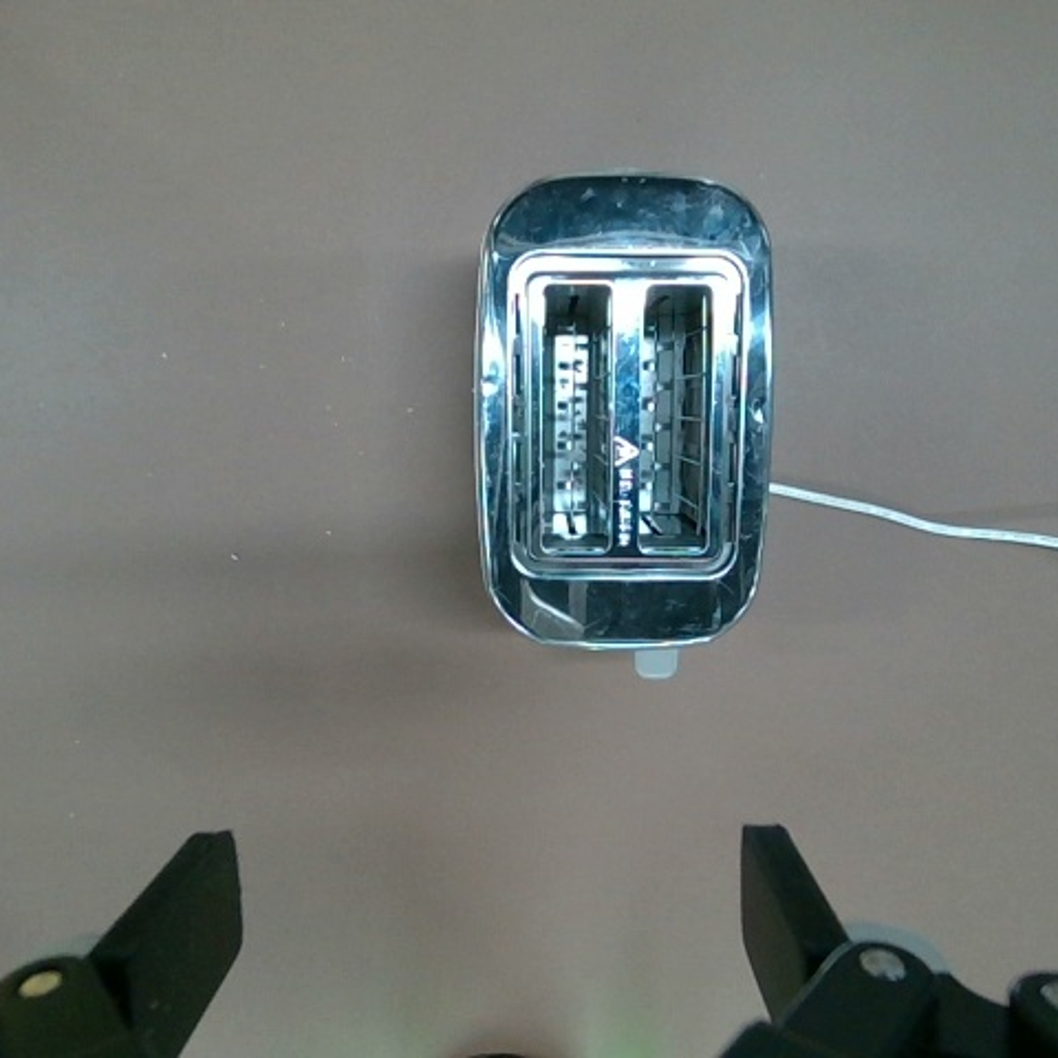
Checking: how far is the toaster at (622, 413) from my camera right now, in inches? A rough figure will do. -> Around 17 inches.
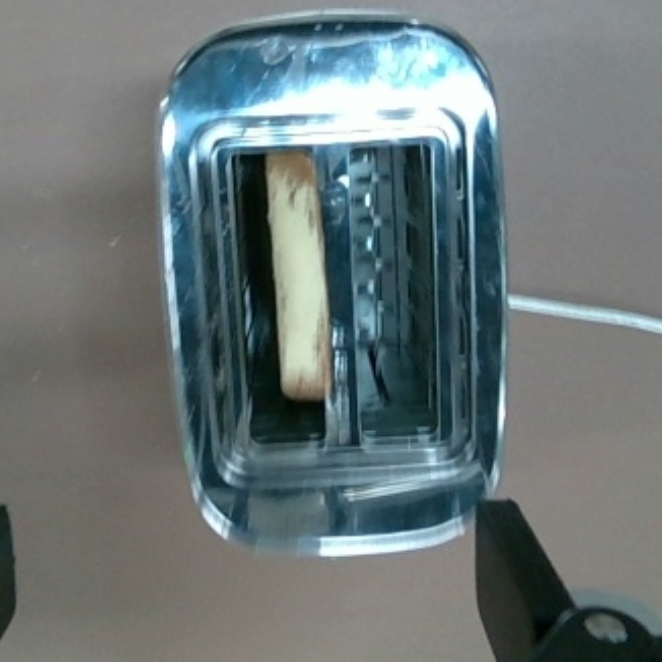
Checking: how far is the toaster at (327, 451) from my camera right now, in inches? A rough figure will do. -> Around 14 inches.
